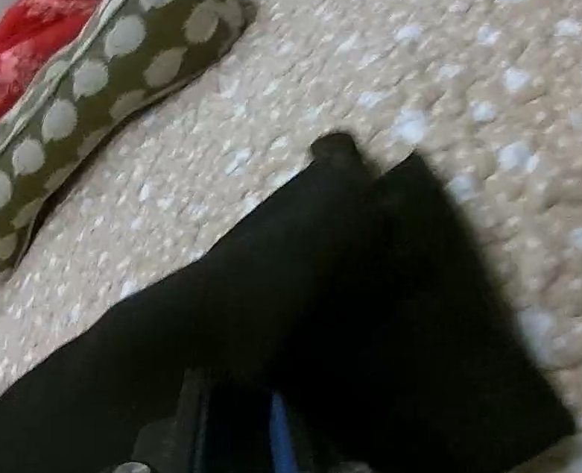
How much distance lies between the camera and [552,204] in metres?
0.13

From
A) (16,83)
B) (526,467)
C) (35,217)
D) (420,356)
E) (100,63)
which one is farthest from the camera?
(16,83)

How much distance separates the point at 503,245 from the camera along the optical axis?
13.3 cm

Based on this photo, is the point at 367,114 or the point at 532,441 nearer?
the point at 532,441

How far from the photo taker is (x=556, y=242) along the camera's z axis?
0.12 metres

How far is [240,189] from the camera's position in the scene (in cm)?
23.5

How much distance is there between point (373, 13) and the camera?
0.816 feet

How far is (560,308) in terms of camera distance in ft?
0.37

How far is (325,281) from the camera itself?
0.449 ft

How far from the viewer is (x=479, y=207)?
0.472 ft

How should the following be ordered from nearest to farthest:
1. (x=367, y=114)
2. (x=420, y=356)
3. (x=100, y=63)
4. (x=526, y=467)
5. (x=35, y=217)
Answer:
(x=526, y=467), (x=420, y=356), (x=367, y=114), (x=100, y=63), (x=35, y=217)

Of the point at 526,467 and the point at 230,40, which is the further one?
the point at 230,40

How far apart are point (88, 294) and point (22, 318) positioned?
11.5 centimetres

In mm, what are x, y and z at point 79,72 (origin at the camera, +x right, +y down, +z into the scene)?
(-183, -149, 359)

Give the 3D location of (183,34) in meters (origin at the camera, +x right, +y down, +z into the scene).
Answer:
(-0.086, -0.173, 0.358)

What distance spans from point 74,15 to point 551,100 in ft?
4.28

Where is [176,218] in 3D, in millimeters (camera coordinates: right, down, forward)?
(-66, -11, 262)

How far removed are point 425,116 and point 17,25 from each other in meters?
1.28

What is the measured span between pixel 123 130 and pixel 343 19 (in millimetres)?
246

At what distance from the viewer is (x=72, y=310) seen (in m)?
0.28

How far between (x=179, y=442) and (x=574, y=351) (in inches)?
4.01

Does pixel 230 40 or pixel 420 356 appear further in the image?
pixel 230 40

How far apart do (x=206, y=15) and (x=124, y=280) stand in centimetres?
24.3
